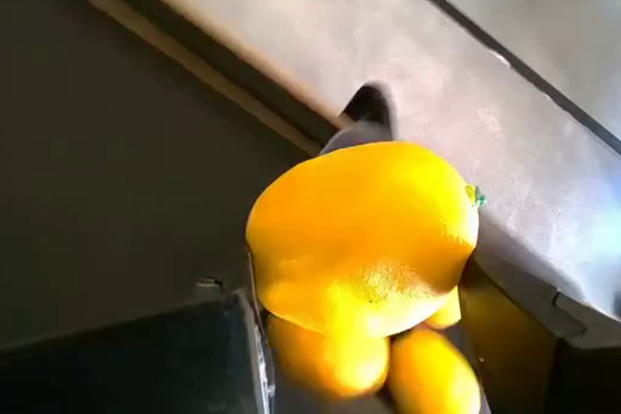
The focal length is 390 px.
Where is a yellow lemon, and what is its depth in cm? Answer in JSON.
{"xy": [335, 364], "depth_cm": 19.8}
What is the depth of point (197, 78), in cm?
27.6
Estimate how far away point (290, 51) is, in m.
1.296
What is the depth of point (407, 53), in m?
1.477
